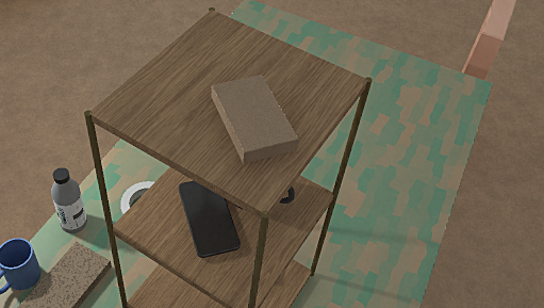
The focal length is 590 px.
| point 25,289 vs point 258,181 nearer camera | Point 258,181. |
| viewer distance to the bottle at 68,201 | 113.9 cm. |
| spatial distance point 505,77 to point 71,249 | 210.3 cm. |
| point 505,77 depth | 263.8 cm. |
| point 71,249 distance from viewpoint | 116.9 cm. |
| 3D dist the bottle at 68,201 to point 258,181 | 59.8 cm. |
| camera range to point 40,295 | 110.1 cm. |
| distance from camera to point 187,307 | 112.9 cm. |
